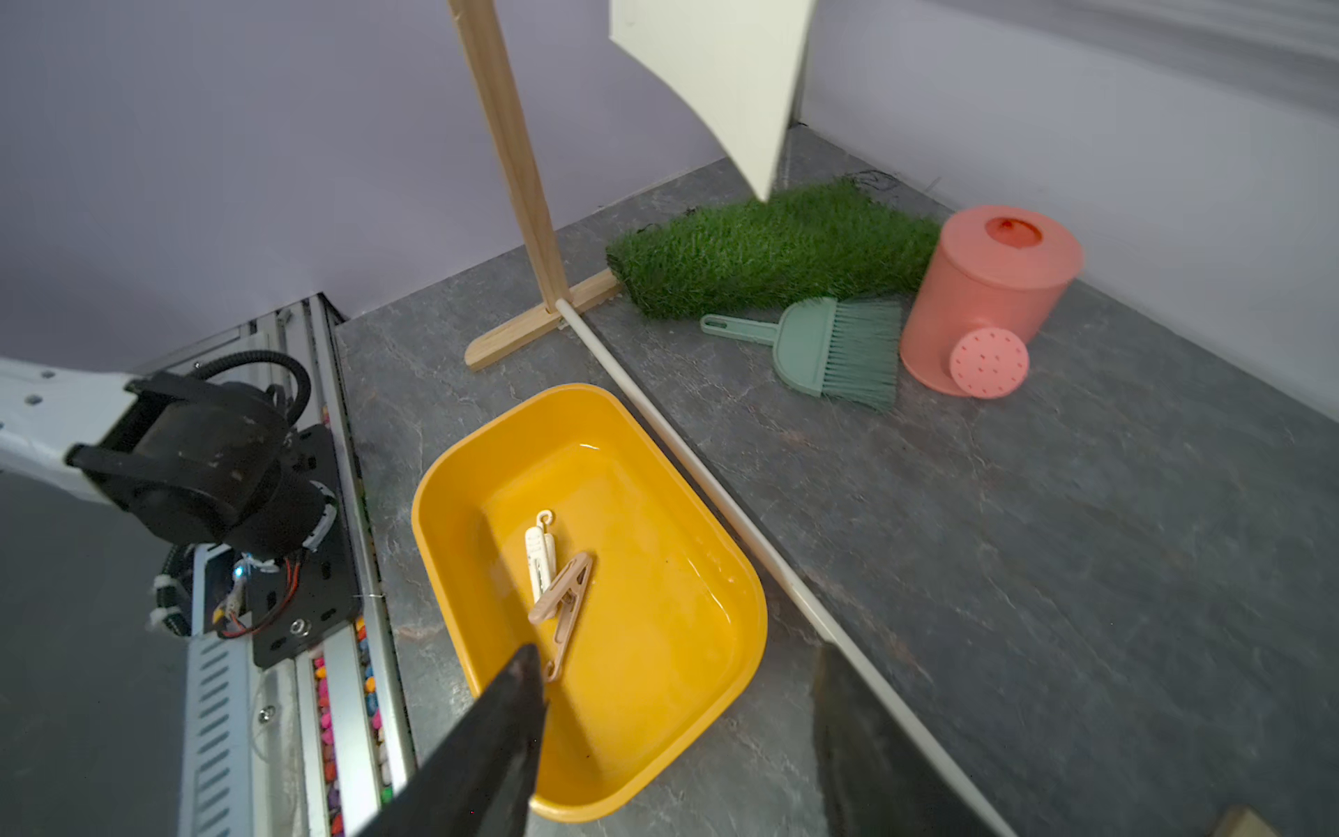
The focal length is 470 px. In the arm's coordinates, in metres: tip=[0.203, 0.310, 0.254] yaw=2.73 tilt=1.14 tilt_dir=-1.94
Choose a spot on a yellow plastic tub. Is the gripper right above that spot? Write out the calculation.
Yellow plastic tub: pixel (671, 623)
Where the gripper would land: (711, 767)
Gap right in the picture ~ -0.024 m
Gap up in the picture ~ 0.076 m
Picture right, in the arm's axes = (cos(yaw), sin(yaw)) = (cos(2.73), sin(2.73)) = (-0.916, 0.400)
Picture up, in the arm's axes = (-sin(yaw), cos(yaw)) = (-0.400, -0.916)
Move = gap right * picture right + gap up * picture up = -0.024 * (-0.916, 0.400) + 0.076 * (-0.400, -0.916) = (-0.008, -0.079) m
Goal = tip + move = (0.203, 0.310) + (-0.008, -0.079) = (0.195, 0.231) m
Length of the move = sqrt((-0.008)**2 + (-0.079)**2) = 0.079 m
Lined up (within 0.02 m)? 0.079 >= 0.02, so no
